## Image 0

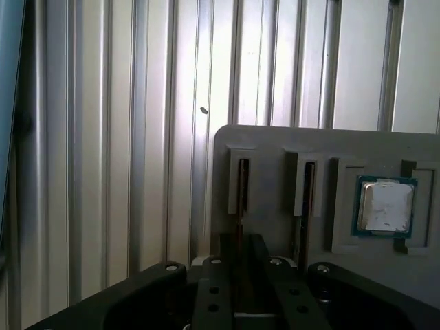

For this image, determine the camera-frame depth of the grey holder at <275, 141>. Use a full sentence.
The depth of the grey holder at <275, 141> is 6.5 inches.

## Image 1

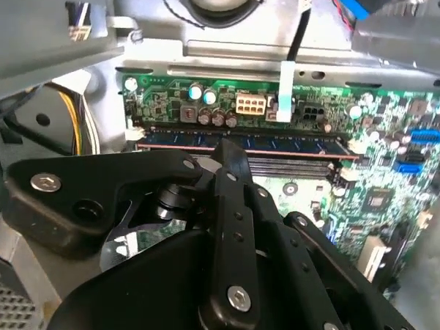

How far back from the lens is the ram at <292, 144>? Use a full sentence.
The estimated depth of the ram at <292, 144> from the camera is 7.3 inches.

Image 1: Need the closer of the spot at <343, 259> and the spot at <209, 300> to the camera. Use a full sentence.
Between the spot at <343, 259> and the spot at <209, 300>, the one more in the foreground is the spot at <209, 300>.

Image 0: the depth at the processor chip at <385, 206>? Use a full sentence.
Seen from the camera, the processor chip at <385, 206> lies at a depth of 6.3 inches.

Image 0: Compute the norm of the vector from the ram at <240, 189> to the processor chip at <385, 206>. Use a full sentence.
A straight line from the ram at <240, 189> to the processor chip at <385, 206> would be 3.5 inches long.

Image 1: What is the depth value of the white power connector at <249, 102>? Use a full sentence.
Along the camera's viewing axis, the white power connector at <249, 102> is 7.3 inches out.

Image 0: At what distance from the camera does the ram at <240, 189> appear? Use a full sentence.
In camera coordinates, the ram at <240, 189> has a depth of 5.8 inches.

